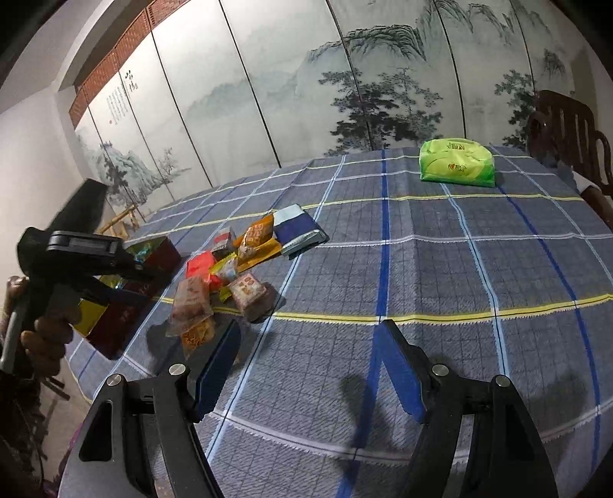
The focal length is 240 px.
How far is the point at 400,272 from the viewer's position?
22.0 cm

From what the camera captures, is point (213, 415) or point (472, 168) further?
point (472, 168)

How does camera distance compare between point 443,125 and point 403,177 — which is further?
point 443,125

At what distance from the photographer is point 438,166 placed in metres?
0.32

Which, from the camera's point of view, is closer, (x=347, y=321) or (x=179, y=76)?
(x=347, y=321)

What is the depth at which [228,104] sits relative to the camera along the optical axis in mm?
996

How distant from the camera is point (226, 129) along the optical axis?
3.599 feet

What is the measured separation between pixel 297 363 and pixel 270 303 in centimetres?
7.2

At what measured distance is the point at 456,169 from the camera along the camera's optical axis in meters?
0.30

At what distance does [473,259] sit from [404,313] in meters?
0.10

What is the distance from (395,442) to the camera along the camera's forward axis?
4.22 inches

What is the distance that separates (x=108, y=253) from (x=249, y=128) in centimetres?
116.7

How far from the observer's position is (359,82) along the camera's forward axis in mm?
800

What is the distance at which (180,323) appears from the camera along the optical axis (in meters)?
0.21

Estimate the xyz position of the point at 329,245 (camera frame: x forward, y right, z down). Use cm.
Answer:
(29.2, 2.7, -1.8)

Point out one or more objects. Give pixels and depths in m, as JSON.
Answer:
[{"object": "painted screen", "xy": [306, 96], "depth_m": 0.902}, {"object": "green tissue pack", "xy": [456, 163], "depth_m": 0.301}]

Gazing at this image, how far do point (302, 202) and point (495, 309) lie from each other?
348 millimetres

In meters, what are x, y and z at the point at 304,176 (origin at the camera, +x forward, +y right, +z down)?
(0.532, -0.008, -0.196)
